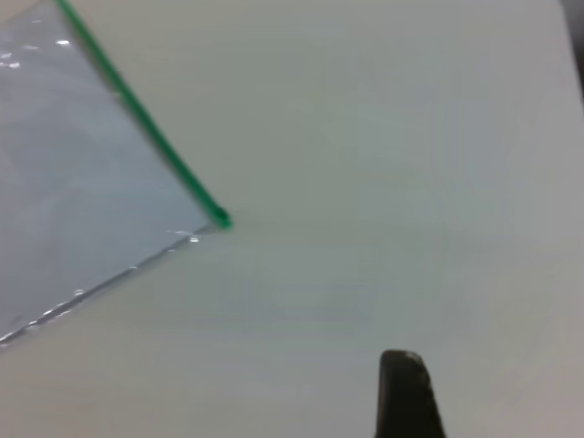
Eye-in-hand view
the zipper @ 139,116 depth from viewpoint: 0.60 m
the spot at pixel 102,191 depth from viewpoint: 0.56 m
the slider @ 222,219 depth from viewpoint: 0.55 m
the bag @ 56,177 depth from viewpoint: 0.56 m
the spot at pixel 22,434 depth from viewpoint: 0.44 m
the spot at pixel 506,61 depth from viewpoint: 0.68 m
